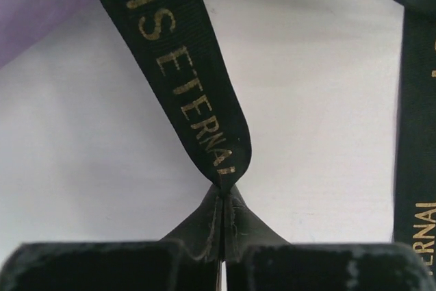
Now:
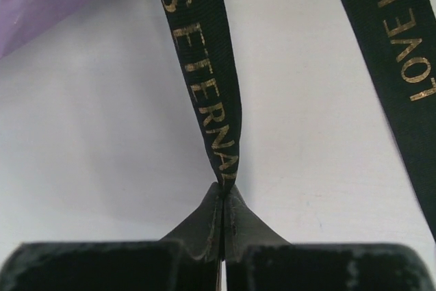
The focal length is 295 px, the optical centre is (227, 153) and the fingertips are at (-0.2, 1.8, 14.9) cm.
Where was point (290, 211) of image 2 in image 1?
[278, 218]
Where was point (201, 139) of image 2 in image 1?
[183, 149]
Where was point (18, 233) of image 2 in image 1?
out of view
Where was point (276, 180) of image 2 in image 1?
[263, 191]
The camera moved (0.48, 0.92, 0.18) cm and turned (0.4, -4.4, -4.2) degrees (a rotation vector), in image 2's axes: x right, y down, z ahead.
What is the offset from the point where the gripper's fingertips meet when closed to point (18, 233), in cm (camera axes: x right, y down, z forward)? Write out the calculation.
Match in image 1: out of view, so can't triangulate
Depth by eye ≈ 26.5 cm
Right of the camera ≈ -19.0 cm
Down from the camera ≈ 7.3 cm
Offset = (right, down, depth) − fingertips = (-19.0, 7.3, 26.5) − (-0.2, 1.8, 14.9) = (-18.8, 5.5, 11.6) cm
Is that point where the fingertips would close? no
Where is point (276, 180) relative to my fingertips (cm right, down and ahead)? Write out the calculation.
Match in image 1: (263, 191)
Lens distortion: small
Corrected for the turn = (263, 191) rotated by (-0.4, 4.4, 4.2) degrees = (283, 197)
Shift in y = 197 − 180 = 17 px
Pixels from centre = 197 − 153 = 44 px
Depth = (focal length × move down − pixels from centre × move ahead) ÷ shift = (295 × 0.92 − 44 × 0.18) ÷ 17 = (271.4 − 7.92) ÷ 17 = 263.48 ÷ 17 = 15.5 cm
Right of the camera = (x − centre x) × depth ÷ focal length = (276 − 227) × 15.5 ÷ 295 = 2.6 cm
Down from the camera = (y − centre y) × depth ÷ focal length = (180 − 153) × 15.5 ÷ 295 = 1.4 cm
Offset = (right, down, depth) − fingertips = (2.6, 1.4, 15.5) − (-0.2, 1.8, 14.9) = (2.8, -0.4, 0.6) cm
Is that point where the fingertips would close? maybe
